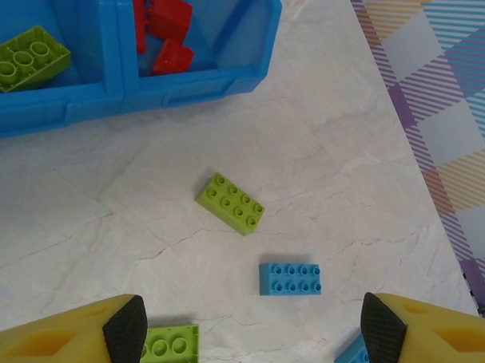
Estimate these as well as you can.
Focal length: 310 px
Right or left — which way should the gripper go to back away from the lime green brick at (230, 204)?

right

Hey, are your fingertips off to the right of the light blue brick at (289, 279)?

No.

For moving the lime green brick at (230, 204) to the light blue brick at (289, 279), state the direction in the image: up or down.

down

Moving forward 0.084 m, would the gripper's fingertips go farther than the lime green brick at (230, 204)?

No.

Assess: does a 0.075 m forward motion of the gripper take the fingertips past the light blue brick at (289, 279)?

No.

